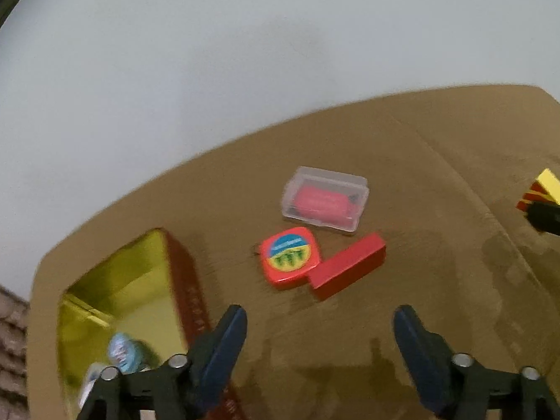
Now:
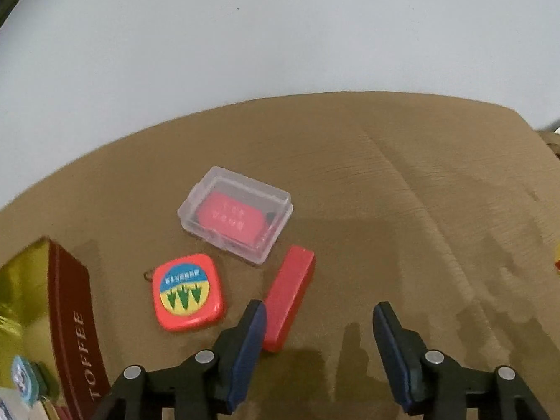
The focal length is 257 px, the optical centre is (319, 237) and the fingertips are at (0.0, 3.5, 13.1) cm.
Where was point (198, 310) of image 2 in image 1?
[303, 265]
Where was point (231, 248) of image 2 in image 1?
[325, 223]
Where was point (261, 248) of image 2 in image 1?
[349, 221]
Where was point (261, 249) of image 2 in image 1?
[350, 222]
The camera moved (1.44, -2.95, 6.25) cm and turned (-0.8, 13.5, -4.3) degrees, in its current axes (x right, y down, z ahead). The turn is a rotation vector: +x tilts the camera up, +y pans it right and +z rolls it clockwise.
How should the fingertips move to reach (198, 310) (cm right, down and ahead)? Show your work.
Match in image 1: (303, 265)
Lens distortion: too large to triangulate
Depth ≈ 14.6 cm
Right of the camera ≈ -7.7 cm
Down from the camera ≈ 4.6 cm
From the fingertips = (right, down, depth) - fingertips = (-7.7, 4.6, 14.6) - (0.0, 3.5, 13.1) = (-7.7, 1.1, 1.5) cm
Would closing now pinch that exact spot? no
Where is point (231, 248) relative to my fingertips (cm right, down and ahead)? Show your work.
Match in image 1: (325, 223)
Lens distortion: too large to triangulate
Depth ≈ 18.5 cm
Right of the camera ≈ -6.6 cm
Down from the camera ≈ 0.8 cm
From the fingertips = (right, down, depth) - fingertips = (-6.6, 0.8, 18.5) - (0.0, 3.5, 13.1) = (-6.6, -2.7, 5.4) cm
Would closing now pinch that exact spot? no
